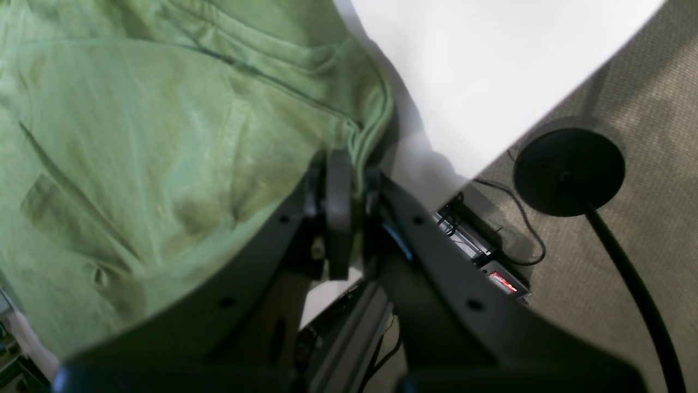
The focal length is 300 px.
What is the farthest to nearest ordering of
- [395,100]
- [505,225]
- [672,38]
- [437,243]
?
1. [505,225]
2. [672,38]
3. [395,100]
4. [437,243]

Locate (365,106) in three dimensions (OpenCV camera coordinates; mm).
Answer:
(5, -31, 102)

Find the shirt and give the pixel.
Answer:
[137,136]

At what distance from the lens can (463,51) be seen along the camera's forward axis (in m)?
0.089

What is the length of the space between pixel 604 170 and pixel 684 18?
29.6cm

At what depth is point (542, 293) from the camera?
813 millimetres

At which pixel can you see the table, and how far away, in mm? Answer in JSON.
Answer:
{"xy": [480, 65], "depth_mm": 89}

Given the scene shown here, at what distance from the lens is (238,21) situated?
0.365 ft

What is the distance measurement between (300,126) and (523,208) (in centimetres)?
78.2

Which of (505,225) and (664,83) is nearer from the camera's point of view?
(664,83)

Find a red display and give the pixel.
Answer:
(501, 280)

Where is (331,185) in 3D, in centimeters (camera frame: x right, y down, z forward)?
(-0.6, -0.3, 9.2)

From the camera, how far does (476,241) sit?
0.771m

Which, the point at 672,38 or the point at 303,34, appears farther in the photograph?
the point at 672,38

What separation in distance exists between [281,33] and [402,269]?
0.090 m

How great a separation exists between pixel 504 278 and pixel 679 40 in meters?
0.597

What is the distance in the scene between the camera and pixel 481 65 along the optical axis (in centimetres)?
8.9

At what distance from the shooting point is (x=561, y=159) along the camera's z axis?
0.668m

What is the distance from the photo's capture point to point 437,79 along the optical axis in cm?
9.5

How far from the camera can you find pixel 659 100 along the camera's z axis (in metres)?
0.575
